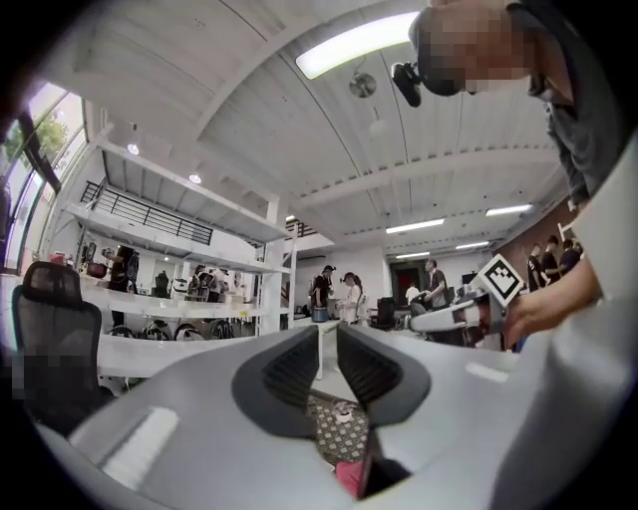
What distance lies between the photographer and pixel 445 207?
2661 millimetres

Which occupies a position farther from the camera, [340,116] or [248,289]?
[248,289]

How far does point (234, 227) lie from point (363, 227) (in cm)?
315.7

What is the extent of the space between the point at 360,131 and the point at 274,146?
1056 millimetres

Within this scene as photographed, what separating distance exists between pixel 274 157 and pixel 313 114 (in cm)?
80.8

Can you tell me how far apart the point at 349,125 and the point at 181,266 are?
7.132 metres

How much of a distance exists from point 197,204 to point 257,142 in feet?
3.654

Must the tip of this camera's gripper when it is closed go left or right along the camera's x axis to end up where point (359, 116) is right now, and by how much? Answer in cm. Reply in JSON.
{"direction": "right", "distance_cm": 38.6}

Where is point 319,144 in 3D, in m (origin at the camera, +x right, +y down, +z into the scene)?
(-0.027, -1.330, 1.616)

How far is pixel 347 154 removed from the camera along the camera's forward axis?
5.744 ft

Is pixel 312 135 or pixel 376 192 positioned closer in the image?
pixel 312 135

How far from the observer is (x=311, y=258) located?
225.09 inches

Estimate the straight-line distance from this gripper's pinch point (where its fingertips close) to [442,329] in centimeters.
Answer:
17.6

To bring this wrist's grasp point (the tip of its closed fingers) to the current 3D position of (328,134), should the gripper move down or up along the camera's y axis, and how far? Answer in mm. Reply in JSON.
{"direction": "up", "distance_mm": 1420}

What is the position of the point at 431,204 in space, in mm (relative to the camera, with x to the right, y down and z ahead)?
(2279, -999, 2641)

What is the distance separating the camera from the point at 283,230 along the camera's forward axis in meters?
1.590

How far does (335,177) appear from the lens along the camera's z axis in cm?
219.0

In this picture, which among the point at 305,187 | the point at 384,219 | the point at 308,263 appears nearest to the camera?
the point at 305,187

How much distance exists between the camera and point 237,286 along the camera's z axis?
12.886 feet

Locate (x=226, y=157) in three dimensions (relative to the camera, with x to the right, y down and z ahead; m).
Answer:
(-1.180, -1.182, 1.499)

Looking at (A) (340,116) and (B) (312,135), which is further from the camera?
(B) (312,135)

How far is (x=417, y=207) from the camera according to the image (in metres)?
2.794

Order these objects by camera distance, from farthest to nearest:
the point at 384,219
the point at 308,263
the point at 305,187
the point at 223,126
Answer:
1. the point at 308,263
2. the point at 384,219
3. the point at 305,187
4. the point at 223,126

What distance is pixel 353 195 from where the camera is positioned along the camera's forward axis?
8.600 ft

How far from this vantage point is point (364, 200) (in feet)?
9.019

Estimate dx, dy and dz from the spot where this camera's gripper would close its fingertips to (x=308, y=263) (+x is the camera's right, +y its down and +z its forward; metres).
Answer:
(-0.510, 0.366, 5.588)

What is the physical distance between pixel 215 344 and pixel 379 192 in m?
3.162
